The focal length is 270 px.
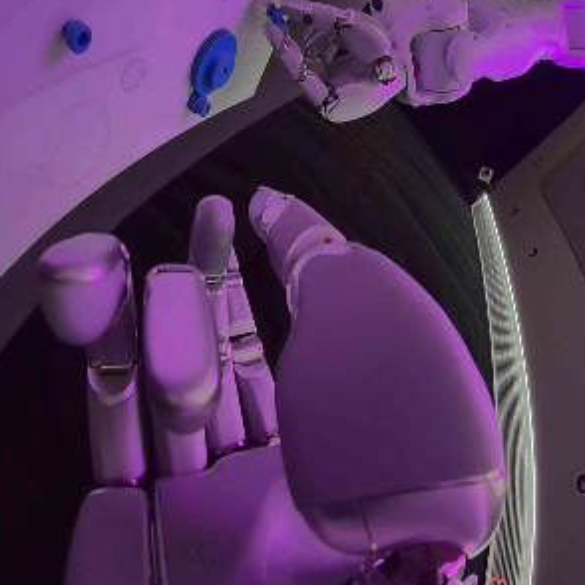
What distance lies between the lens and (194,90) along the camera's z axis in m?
0.227

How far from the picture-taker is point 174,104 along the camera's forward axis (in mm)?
216

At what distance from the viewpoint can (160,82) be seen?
183 millimetres

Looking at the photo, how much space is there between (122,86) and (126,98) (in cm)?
1.1

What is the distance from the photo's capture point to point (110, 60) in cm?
12.8

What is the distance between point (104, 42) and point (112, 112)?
0.049 m

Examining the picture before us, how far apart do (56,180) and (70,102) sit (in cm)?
4.9

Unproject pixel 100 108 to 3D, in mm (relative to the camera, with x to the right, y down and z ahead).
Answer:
(-138, -105, 145)

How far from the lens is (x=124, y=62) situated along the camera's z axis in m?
0.139

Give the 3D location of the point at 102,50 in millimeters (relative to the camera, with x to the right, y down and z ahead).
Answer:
(-121, -123, 117)

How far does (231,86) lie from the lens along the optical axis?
282mm

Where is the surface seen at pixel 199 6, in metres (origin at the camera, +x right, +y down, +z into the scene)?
(-0.075, -0.186, 0.162)

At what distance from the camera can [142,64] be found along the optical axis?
15.5 centimetres

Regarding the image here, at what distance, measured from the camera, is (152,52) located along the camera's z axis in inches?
6.12

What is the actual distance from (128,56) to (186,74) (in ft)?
0.239

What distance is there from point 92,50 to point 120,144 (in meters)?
0.079

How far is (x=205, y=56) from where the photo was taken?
0.652ft
